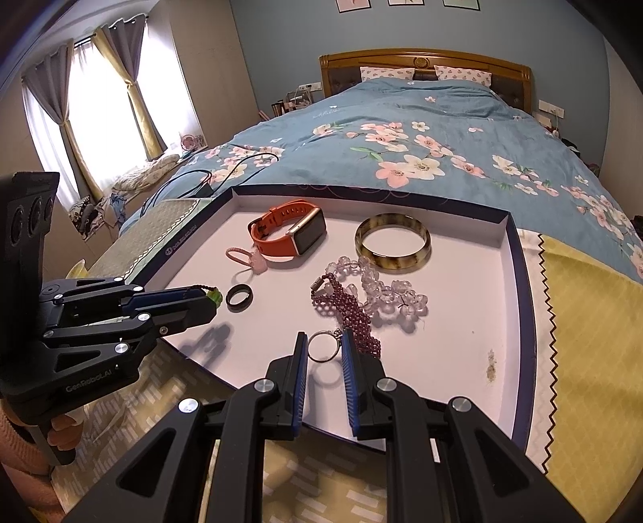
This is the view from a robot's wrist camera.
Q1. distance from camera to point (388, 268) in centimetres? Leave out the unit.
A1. 18

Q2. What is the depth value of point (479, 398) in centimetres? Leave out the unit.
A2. 10

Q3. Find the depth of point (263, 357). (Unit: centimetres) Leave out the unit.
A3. 15

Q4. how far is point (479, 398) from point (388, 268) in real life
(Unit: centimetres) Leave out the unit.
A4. 11

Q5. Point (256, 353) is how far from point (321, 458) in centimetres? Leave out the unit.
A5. 8

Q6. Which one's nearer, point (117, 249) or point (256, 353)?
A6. point (256, 353)

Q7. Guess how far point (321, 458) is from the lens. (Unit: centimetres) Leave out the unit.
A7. 10

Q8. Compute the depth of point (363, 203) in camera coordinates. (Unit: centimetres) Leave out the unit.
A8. 22

